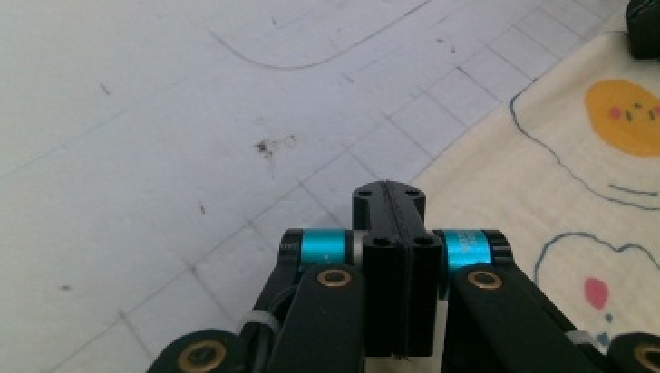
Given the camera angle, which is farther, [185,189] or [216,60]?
[216,60]

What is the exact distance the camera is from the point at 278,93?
0.457ft

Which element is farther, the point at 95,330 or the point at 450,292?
the point at 95,330

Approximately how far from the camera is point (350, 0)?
16.5cm

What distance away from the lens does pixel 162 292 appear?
0.345ft

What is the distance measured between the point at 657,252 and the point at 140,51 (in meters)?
0.187

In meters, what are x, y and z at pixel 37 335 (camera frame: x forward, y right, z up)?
(0.098, -0.072, -0.037)

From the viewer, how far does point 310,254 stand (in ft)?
0.257

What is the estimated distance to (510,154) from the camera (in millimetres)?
134

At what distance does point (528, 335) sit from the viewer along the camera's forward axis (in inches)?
2.03

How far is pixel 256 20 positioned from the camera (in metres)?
0.156

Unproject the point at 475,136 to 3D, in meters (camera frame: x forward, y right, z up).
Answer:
(0.136, 0.051, 0.017)

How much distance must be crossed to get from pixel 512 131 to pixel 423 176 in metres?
0.040

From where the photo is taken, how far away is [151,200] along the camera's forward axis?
0.385 ft

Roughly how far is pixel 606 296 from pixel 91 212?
0.499 feet

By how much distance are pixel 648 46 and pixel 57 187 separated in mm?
219

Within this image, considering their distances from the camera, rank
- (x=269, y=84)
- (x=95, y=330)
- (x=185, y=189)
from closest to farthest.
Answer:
(x=95, y=330), (x=185, y=189), (x=269, y=84)

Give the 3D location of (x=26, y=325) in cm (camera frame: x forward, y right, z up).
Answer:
(9.9, -7.5, -3.5)

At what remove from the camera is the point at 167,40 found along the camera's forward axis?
0.148 m

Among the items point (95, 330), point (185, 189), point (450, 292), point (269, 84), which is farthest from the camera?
point (269, 84)

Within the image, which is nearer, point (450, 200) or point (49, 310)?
point (49, 310)

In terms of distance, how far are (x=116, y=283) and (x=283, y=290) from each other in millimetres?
58

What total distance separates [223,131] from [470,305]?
98mm
